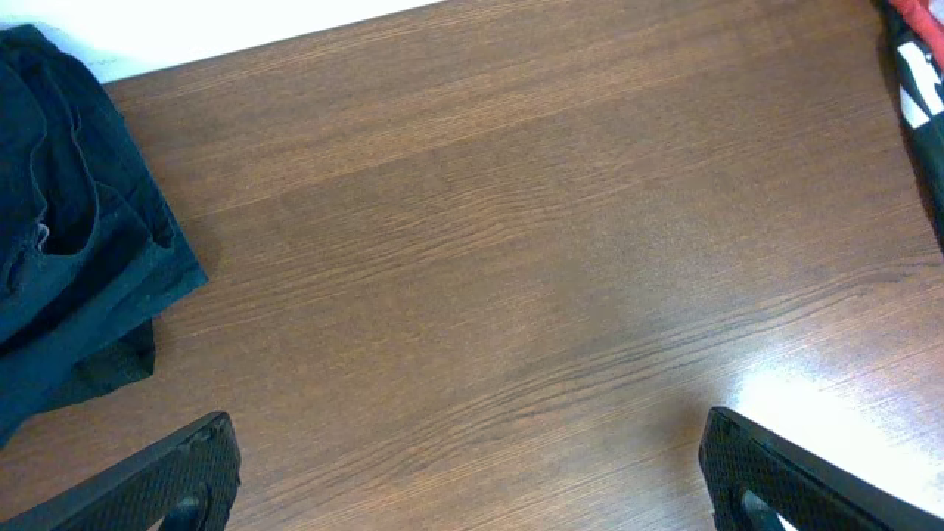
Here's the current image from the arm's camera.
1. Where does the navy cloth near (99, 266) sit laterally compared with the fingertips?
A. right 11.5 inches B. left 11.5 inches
B. left 11.5 inches
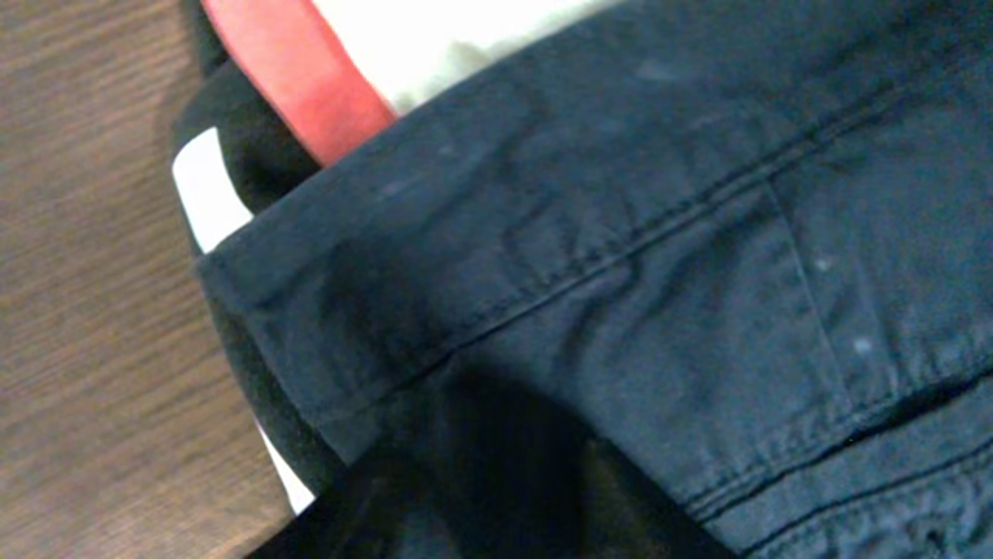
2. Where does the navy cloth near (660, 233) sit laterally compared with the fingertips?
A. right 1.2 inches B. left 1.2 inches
A. right 1.2 inches
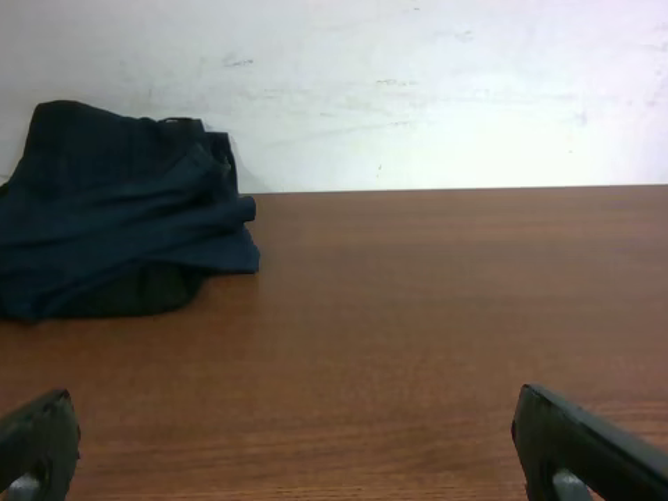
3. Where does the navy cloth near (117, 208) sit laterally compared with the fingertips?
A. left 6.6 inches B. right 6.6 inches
A. left 6.6 inches
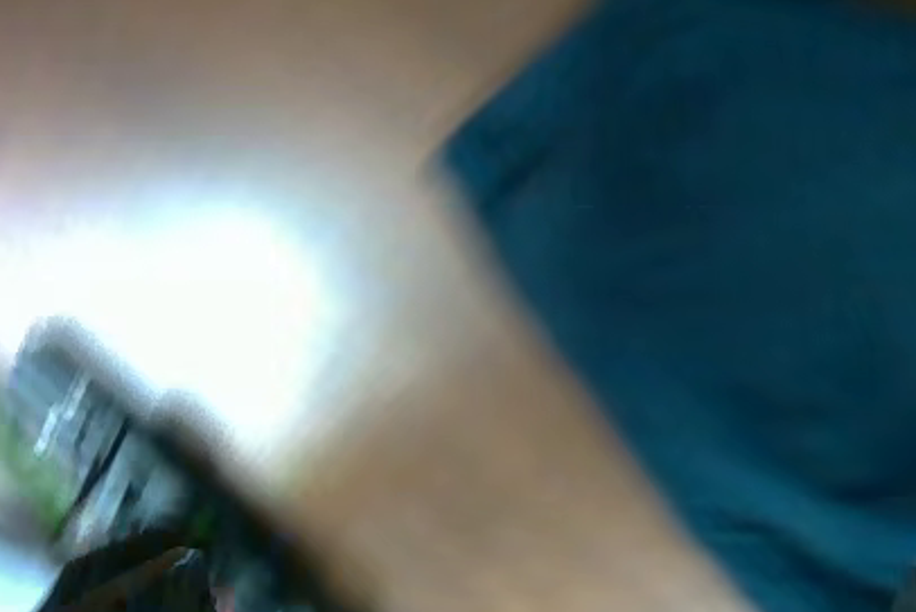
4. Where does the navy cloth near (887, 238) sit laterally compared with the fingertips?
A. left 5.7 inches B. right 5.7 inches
B. right 5.7 inches
